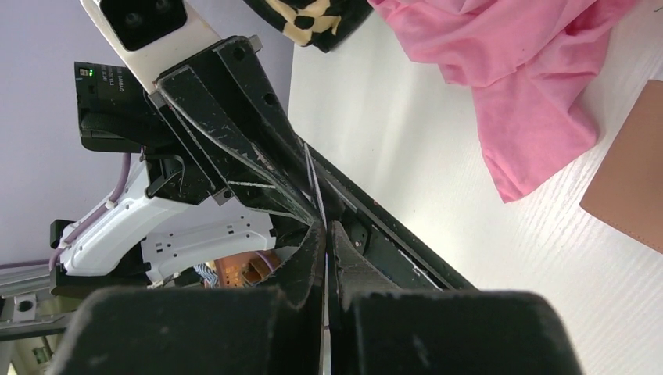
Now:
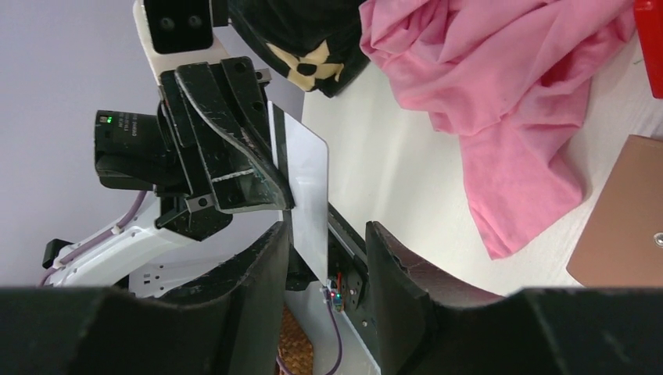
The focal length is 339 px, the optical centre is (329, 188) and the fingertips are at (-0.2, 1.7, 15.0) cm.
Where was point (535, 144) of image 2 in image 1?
[553, 92]
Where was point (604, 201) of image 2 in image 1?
[620, 141]
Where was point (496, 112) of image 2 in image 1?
[513, 63]
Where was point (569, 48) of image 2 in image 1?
out of view
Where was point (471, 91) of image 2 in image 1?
[487, 42]
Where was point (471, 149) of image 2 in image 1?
[484, 100]
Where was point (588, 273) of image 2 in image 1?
[602, 208]
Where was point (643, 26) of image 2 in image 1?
out of view
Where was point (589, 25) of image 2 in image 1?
out of view
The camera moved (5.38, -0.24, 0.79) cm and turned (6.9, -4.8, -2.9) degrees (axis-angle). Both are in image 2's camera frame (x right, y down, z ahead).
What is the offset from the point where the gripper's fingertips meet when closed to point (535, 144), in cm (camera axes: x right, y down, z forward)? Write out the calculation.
Same point in image 1: (553, 92)
Lens distortion: small
Corrected for the turn = (553, 92) rotated by (-6.9, 4.8, 2.9) degrees = (594, 143)
Shift in x = 594 − 535 = 59 px
Pixels from centre = 594 − 329 = 265 px
Depth = (focal length × move right − pixels from centre × move ahead) ÷ shift = (339 × 5.38 − 265 × 0.79) ÷ 59 = (1823.82 − 209.35) ÷ 59 = 1614.47 ÷ 59 = 27.4 cm
Right of the camera ≈ 16.9 cm
Down from the camera ≈ -3.6 cm
From the fingertips = (right, down, depth) − fingertips = (16.9, -3.6, 27.4) − (-0.2, 1.7, 15.0) = (17.1, -5.3, 12.4) cm
Is that point where the fingertips would close? no
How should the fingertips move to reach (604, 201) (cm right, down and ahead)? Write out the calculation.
Same point in image 1: (620, 141)
Lens distortion: small
Corrected for the turn = (620, 141) rotated by (-6.9, 4.8, 2.9) degrees = (672, 197)
Shift in x = 672 − 604 = 68 px
Pixels from centre = 672 − 329 = 343 px
Depth = (focal length × move right − pixels from centre × move ahead) ÷ shift = (339 × 5.38 − 343 × 0.79) ÷ 68 = (1823.82 − 270.97) ÷ 68 = 1552.85 ÷ 68 = 22.8 cm
Right of the camera ≈ 18.7 cm
Down from the camera ≈ 0.8 cm
From the fingertips = (right, down, depth) − fingertips = (18.7, 0.8, 22.8) − (-0.2, 1.7, 15.0) = (18.9, -0.9, 7.8) cm
Is that point where the fingertips would close? no
